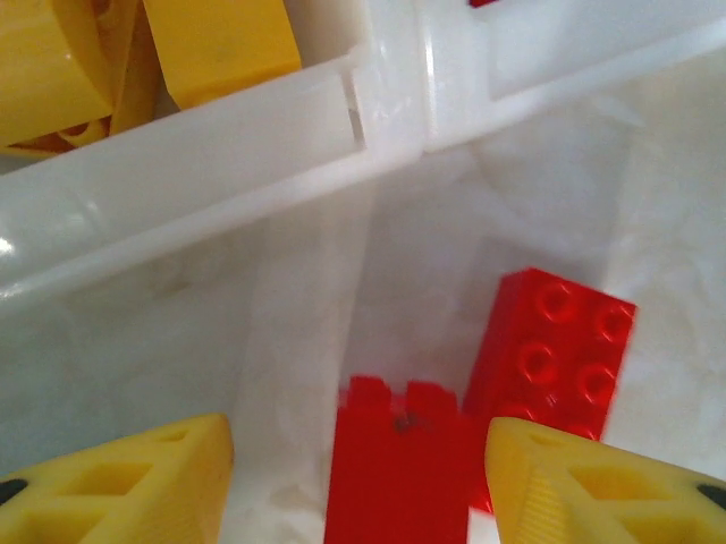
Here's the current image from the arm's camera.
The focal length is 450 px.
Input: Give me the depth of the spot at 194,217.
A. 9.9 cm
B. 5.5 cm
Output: A. 9.9 cm
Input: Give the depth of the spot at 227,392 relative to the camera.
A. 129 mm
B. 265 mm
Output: A. 129 mm
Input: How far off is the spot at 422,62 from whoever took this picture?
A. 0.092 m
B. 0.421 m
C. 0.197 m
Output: A. 0.092 m
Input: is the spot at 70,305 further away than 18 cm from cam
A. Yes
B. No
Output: B. No
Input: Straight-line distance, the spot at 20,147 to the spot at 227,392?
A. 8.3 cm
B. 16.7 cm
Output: A. 8.3 cm
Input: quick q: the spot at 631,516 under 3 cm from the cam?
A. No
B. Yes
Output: A. No
